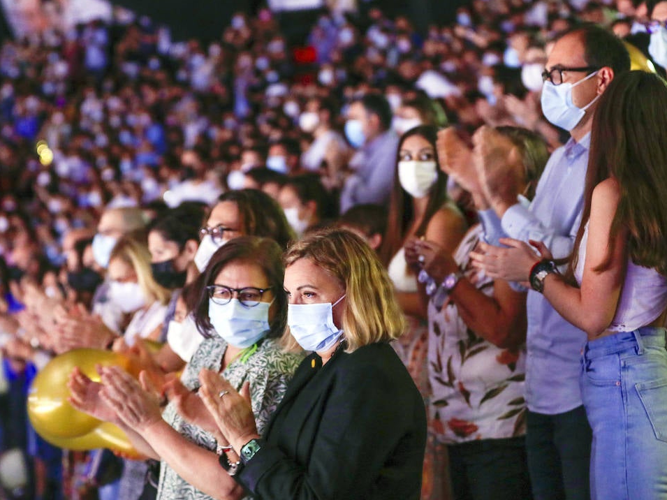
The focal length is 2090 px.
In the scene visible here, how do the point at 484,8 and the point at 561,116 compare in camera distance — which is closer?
the point at 561,116

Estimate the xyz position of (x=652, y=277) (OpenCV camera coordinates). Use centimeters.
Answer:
(75, 6, 488)

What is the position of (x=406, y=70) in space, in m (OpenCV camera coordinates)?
(0.76, -1.87, 21.81)

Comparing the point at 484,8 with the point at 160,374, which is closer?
the point at 160,374

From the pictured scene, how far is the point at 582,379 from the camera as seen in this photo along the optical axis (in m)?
5.05

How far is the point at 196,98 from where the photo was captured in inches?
1324

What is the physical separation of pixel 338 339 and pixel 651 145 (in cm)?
87

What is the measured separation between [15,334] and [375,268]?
10.1 m

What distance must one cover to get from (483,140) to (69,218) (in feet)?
59.6

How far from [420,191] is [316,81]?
23.7 m

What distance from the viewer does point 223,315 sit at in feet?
18.5

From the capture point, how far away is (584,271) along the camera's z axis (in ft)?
16.0

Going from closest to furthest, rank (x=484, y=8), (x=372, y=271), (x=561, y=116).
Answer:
(x=372, y=271), (x=561, y=116), (x=484, y=8)

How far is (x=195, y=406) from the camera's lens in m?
5.24

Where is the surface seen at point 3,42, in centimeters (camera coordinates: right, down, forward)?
(-770, -483, 4889)

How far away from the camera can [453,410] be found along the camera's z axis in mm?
6500

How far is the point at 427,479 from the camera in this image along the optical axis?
300 inches

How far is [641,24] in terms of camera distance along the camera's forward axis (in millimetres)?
8228

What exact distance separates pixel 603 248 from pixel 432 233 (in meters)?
2.75

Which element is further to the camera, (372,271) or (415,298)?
(415,298)

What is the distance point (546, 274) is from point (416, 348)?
2681mm

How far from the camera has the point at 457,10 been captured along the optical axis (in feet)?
106

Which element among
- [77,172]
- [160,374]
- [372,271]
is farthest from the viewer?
[77,172]
